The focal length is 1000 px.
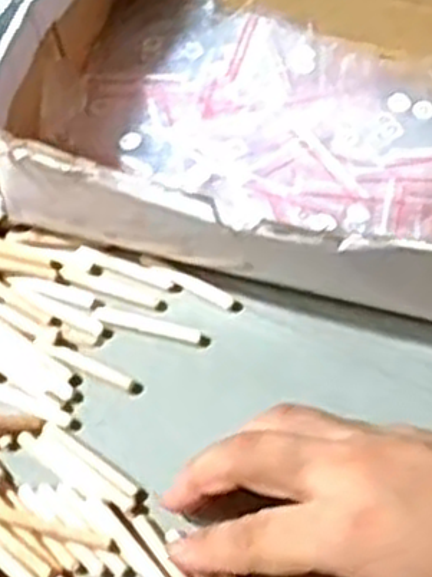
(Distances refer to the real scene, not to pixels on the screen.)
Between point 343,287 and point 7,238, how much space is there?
0.156 m

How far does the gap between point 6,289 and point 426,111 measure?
217 millimetres

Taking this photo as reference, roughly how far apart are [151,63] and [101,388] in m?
0.174

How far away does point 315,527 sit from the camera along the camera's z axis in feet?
1.125

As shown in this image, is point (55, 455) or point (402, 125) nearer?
point (55, 455)

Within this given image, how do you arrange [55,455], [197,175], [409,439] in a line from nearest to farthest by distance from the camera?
[409,439]
[55,455]
[197,175]

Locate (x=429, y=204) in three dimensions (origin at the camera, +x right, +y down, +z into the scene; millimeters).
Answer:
(97, -38, 454)

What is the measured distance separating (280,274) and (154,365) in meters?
0.068

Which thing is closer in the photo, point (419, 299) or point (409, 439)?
point (409, 439)

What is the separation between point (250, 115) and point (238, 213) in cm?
5.9

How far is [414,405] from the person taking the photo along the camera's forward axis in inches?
16.60

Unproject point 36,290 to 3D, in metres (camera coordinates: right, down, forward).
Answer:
(-0.081, 0.001, 0.453)

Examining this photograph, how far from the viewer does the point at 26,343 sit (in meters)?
0.438

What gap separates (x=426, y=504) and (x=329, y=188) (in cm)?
16.7

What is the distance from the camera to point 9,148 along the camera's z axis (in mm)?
406

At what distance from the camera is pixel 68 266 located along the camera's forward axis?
460mm

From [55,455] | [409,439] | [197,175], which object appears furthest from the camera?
[197,175]

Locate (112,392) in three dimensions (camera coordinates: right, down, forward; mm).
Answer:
(-44, 44, 431)

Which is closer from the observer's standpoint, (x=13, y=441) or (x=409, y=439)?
(x=409, y=439)

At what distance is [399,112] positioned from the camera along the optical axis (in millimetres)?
484

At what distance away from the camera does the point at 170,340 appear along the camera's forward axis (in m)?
0.441

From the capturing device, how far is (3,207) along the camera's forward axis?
1.516 ft

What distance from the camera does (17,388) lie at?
0.433 metres
